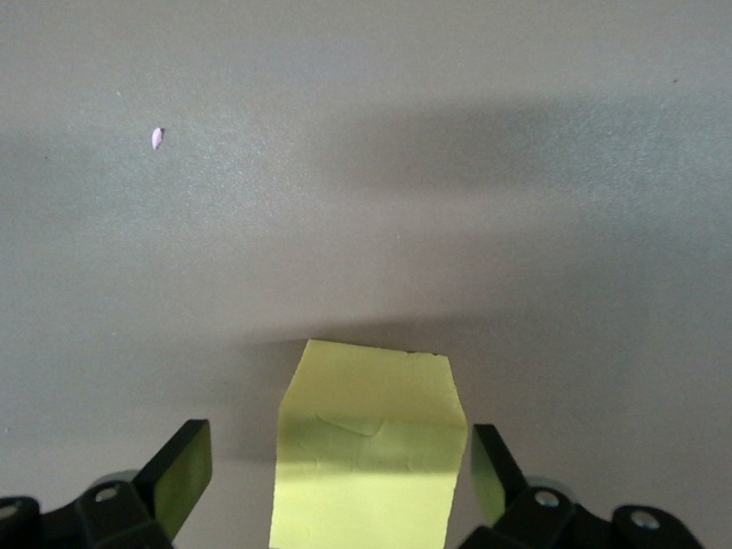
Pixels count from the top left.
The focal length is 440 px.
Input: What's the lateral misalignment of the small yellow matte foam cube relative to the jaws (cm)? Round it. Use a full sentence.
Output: The lateral shift required before the jaws line up with the small yellow matte foam cube is 1 centimeter right.
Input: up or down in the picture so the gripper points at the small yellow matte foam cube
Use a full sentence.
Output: For pointing at the small yellow matte foam cube, the required shift in the wrist image is up.
